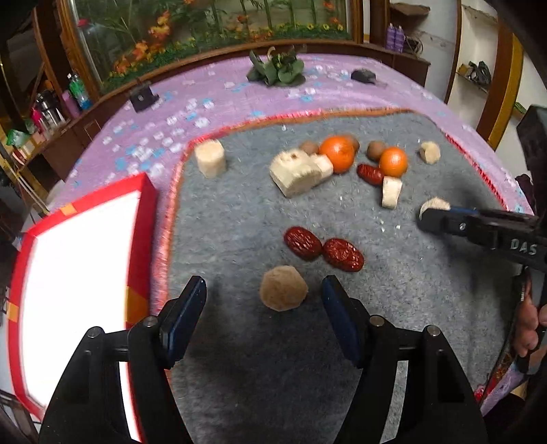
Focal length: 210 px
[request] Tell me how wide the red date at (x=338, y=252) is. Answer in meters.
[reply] 0.019
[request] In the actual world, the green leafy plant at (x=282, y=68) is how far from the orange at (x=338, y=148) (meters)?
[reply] 0.297
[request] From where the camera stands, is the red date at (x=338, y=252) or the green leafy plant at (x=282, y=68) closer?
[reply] red date
